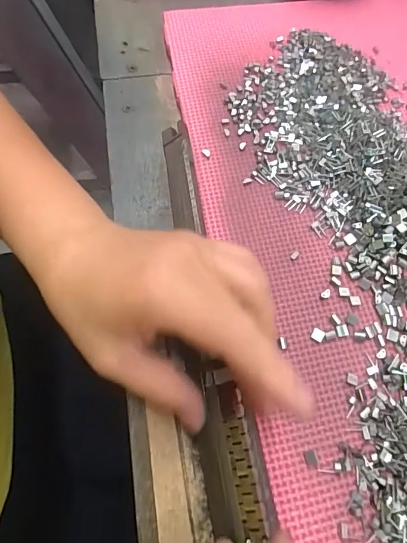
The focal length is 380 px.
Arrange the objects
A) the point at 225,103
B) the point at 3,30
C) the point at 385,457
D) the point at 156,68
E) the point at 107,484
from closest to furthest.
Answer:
the point at 385,457 < the point at 225,103 < the point at 156,68 < the point at 107,484 < the point at 3,30

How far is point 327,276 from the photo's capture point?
247mm

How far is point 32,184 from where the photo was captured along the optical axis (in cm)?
23.6

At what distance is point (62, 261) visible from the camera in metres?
0.20

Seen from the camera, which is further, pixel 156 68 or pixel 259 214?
pixel 156 68

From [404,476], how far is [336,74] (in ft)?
0.89

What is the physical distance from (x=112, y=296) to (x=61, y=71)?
625 millimetres

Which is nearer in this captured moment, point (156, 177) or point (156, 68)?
point (156, 177)

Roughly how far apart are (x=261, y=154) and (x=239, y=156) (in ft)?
0.05

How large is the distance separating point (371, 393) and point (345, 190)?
0.429 ft

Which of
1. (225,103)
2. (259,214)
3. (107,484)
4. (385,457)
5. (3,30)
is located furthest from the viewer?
(3,30)

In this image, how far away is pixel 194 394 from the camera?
201mm

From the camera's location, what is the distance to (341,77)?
28.0 cm

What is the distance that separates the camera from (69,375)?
0.45 meters

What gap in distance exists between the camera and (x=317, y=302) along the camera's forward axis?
0.24 meters

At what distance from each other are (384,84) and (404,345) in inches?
8.40

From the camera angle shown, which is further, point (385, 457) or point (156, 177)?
point (156, 177)

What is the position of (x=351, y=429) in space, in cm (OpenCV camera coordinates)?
(8.2, 8.4, 22.1)

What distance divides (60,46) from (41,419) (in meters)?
0.55

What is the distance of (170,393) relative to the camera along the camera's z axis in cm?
19.9

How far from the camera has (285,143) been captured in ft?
0.91

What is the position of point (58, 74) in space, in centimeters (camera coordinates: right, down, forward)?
(-25.2, -34.8, 64.8)

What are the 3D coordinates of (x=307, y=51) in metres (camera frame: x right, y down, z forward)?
(0.089, -0.189, 0.298)
